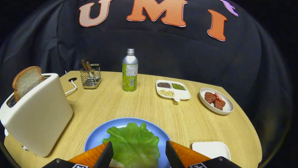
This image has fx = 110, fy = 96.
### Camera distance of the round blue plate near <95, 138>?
~19.1 centimeters

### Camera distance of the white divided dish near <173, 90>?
~48.4 centimeters

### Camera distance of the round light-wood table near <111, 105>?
~35.3 centimeters

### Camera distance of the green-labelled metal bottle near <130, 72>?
~40.8 centimeters

